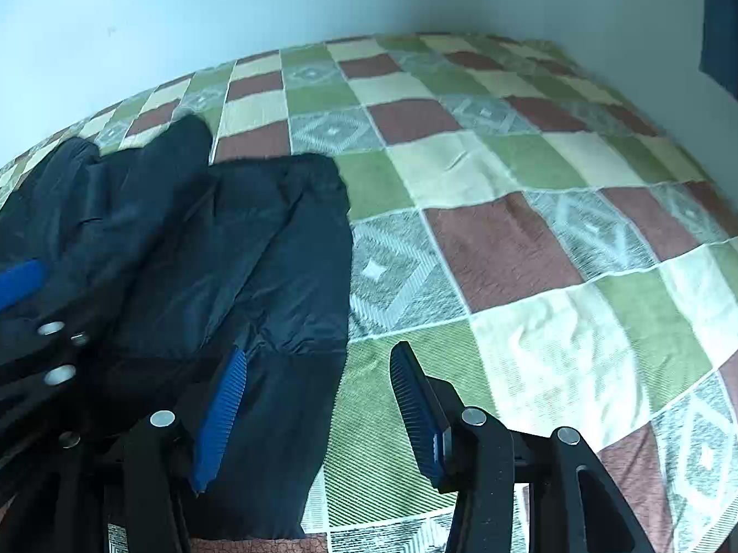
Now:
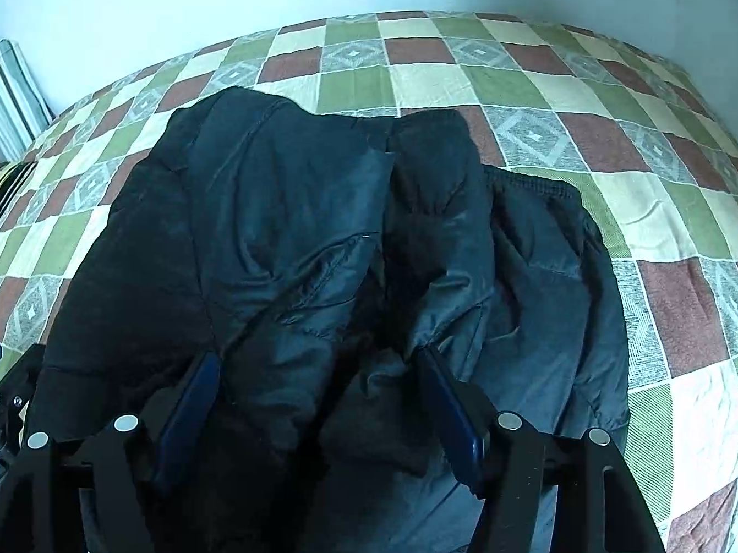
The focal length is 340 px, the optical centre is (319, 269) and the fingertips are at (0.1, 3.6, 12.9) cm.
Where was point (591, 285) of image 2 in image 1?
[287, 221]
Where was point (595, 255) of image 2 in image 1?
[307, 199]
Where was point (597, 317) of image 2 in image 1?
[273, 244]
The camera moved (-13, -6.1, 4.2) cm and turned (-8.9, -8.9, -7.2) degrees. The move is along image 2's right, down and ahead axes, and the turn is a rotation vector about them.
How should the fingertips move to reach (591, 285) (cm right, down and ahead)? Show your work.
In image 1: (287, 221)
Lens distortion: too large to triangulate
Depth by eye ≈ 13.4 cm
Right of the camera ≈ 14.1 cm
Down from the camera ≈ 0.8 cm
From the fingertips = (right, down, depth) − fingertips = (14.1, 0.8, 13.4) − (0.1, 3.6, 12.9) = (14.0, -2.8, 0.5) cm
If I closed now, would that point be between the fingertips? no
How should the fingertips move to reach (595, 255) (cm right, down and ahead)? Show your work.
In image 1: (307, 199)
Lens distortion: too large to triangulate
Depth by eye ≈ 14.1 cm
Right of the camera ≈ 15.2 cm
Down from the camera ≈ -0.8 cm
From the fingertips = (right, down, depth) − fingertips = (15.2, -0.8, 14.1) − (0.1, 3.6, 12.9) = (15.1, -4.4, 1.2) cm
If I closed now, would that point be between the fingertips? no
